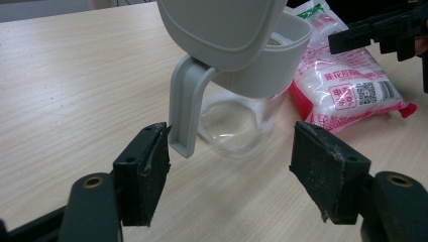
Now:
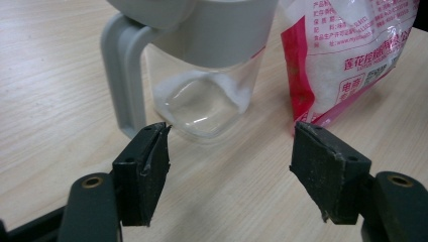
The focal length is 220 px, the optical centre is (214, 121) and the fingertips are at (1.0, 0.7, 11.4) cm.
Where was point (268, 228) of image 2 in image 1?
[295, 234]
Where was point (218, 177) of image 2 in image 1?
[250, 189]
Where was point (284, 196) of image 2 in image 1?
[307, 206]
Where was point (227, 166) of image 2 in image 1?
[258, 179]
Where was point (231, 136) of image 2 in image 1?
[260, 152]
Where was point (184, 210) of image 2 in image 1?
[223, 216]
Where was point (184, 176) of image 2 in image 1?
[221, 187]
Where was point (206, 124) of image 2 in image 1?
[236, 141]
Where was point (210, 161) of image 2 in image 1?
[242, 174]
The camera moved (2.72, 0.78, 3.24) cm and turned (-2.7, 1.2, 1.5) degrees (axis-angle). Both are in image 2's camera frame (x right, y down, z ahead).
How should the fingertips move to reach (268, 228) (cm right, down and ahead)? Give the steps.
Match in image 1: (295, 234)
Lens distortion: small
Corrected for the turn = (295, 234) rotated by (2.7, -1.2, -1.5) degrees = (291, 218)
Parallax in x = 291 - 268 = 23 px
Pixels from centre = 291 - 214 = 77 px
Depth = (focal length * move right - pixels from centre * move ahead) / parallax = (220 * 2.72 - 77 * 3.24) / 23 = (598.4 - 249.48) / 23 = 348.92 / 23 = 15.2 cm
Right of the camera = (x - centre x) * depth / focal length = (268 - 214) * 15.2 / 220 = 3.7 cm
Down from the camera = (y - centre y) * depth / focal length = (228 - 121) * 15.2 / 220 = 7.4 cm
From the fingertips = (right, down, depth) - fingertips = (3.7, 7.4, 15.2) - (1.0, 0.7, 11.4) = (2.7, 6.7, 3.8) cm
If I closed now, would that point be between the fingertips? no
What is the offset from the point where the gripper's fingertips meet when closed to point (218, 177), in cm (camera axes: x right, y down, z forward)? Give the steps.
Match in image 1: (250, 189)
Lens distortion: small
Corrected for the turn = (250, 189) rotated by (2.7, -1.2, -1.5) degrees = (246, 177)
Parallax in x = 246 - 218 = 28 px
Pixels from centre = 246 - 214 = 32 px
Depth = (focal length * move right - pixels from centre * move ahead) / parallax = (220 * 2.72 - 32 * 3.24) / 28 = (598.4 - 103.68) / 28 = 494.72 / 28 = 17.7 cm
Right of the camera = (x - centre x) * depth / focal length = (218 - 214) * 17.7 / 220 = 0.3 cm
Down from the camera = (y - centre y) * depth / focal length = (177 - 121) * 17.7 / 220 = 4.5 cm
From the fingertips = (right, down, depth) - fingertips = (0.3, 4.5, 17.7) - (1.0, 0.7, 11.4) = (-0.7, 3.8, 6.3) cm
If I closed now, would that point be between the fingertips? no
